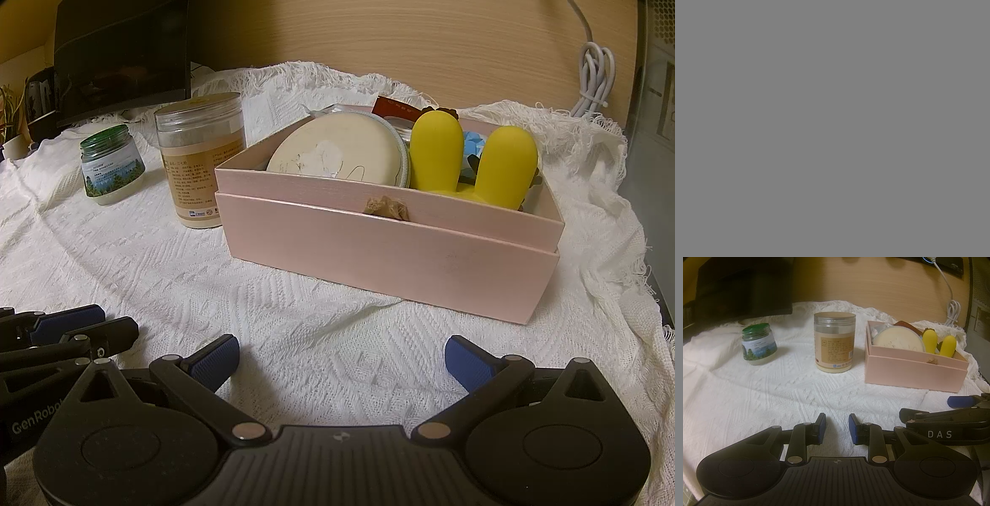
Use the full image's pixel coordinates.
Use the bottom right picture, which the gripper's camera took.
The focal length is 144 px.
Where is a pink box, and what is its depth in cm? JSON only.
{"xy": [913, 371], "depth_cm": 19.8}
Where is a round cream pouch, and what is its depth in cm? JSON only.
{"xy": [897, 340], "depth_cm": 21.2}
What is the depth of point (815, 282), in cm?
40.8
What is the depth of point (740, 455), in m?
0.057
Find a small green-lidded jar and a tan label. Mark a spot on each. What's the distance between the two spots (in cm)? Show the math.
Small green-lidded jar: pixel (758, 345), depth: about 27.2 cm
Tan label: pixel (835, 343), depth: about 23.3 cm
Gap across the image: about 16.4 cm
Depth gap = 27.2 - 23.3 = 3.9 cm
Total distance = sqrt(gap across the image^2 + depth gap^2) = sqrt(16.4^2 + 3.9^2) = 16.9 cm
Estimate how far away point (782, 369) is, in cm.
27.9
